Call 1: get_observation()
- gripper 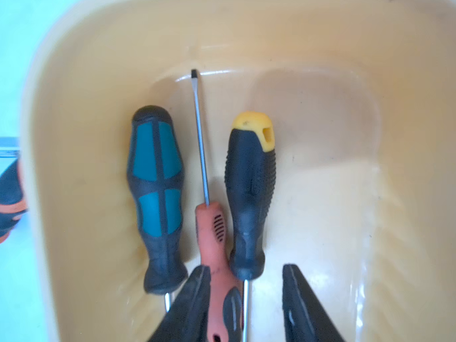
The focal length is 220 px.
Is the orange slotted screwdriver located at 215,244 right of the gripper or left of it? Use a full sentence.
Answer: The lateral correction needed for the orange slotted screwdriver located at 215,244 is to the left.
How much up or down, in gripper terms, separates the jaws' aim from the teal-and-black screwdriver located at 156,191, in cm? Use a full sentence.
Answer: In the gripper's frame, the teal-and-black screwdriver located at 156,191 sits relative to its pointing line, up or down, at 1.8 cm up.
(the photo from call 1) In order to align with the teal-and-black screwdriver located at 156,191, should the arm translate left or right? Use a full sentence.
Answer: For alignment with the teal-and-black screwdriver located at 156,191, the direction of travel is left.
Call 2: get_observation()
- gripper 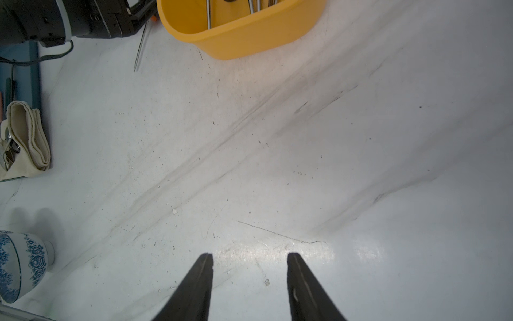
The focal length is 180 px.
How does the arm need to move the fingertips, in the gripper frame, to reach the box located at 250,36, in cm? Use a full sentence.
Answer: The hand-frame displacement from the fingertips to the box located at 250,36 is 0.2 cm left, 10.9 cm up and 12.7 cm forward.
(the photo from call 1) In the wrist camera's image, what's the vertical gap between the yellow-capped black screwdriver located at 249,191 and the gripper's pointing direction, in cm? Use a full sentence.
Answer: In the eye-in-hand camera, the up/down gap between the gripper's aim and the yellow-capped black screwdriver located at 249,191 is 2.2 cm up.
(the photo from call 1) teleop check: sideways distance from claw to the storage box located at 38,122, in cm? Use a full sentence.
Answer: The horizontal offset in the image from the tool tip to the storage box located at 38,122 is 7.9 cm left.
